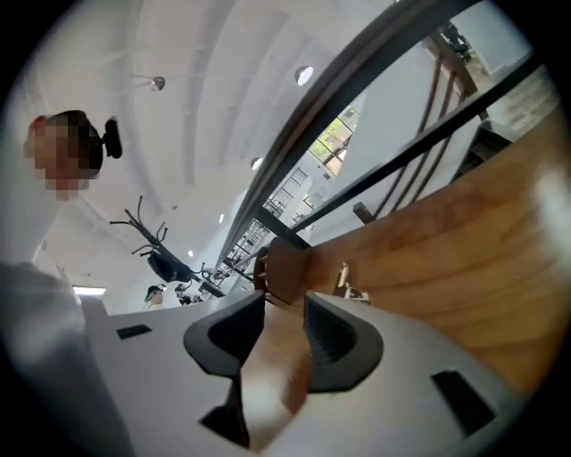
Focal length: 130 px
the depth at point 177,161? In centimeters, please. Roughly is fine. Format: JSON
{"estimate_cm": 297}
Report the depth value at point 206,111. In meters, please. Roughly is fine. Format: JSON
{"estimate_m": 2.45}
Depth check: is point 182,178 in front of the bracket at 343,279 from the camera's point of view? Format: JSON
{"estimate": false}
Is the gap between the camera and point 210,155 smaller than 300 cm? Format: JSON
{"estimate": false}
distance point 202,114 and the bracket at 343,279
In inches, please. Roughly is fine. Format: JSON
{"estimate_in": 165}
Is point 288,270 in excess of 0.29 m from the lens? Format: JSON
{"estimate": true}
